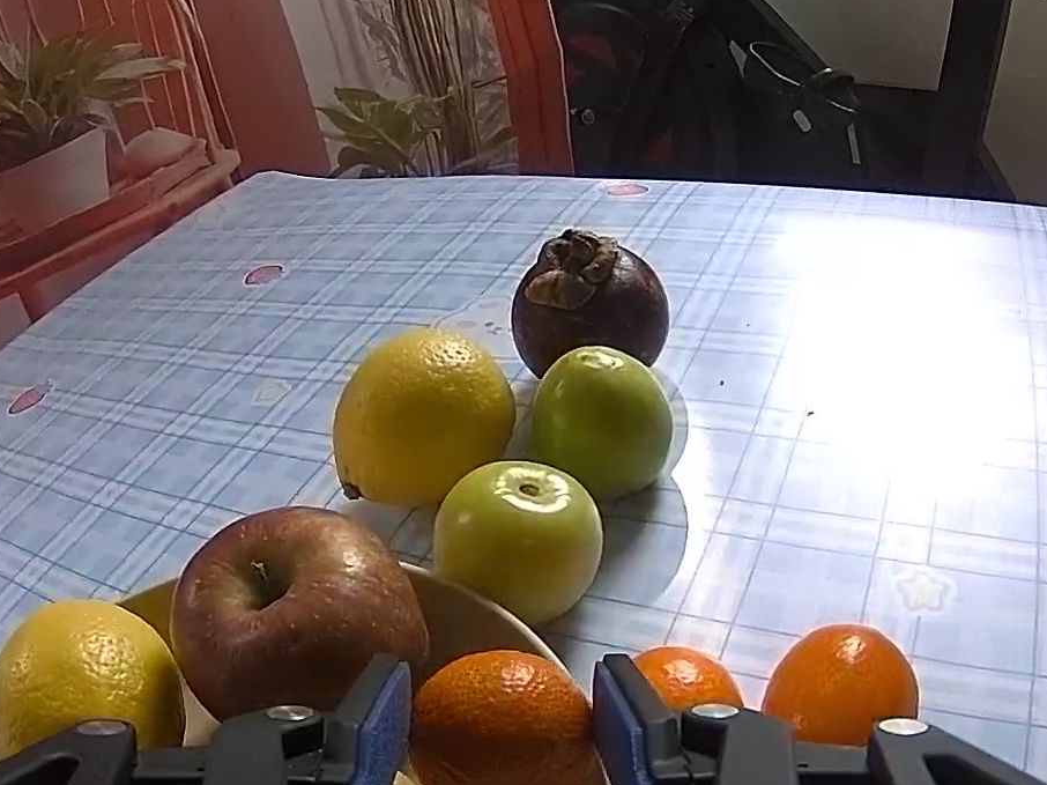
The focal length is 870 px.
### Under the rule 'ignore the smooth green fruit at (600, 410) unless it is the nearer of it and the exercise bike at (689, 76) to the lens', is the smooth green fruit at (600, 410) ignored? Answer in JSON.
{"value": "no"}

### Which side of the smooth green fruit at (600, 410), right or left as the camera sees it, would you poke so that it slides closer to the yellow lemon at (427, 410)? Answer in JSON.
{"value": "right"}

### With image x growing to the right, if the target is the yellow lemon at (427, 410) and the gripper is at the exercise bike at (689, 76), is the error (target x minus gripper x) positive or negative? Answer in JSON.
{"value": "negative"}

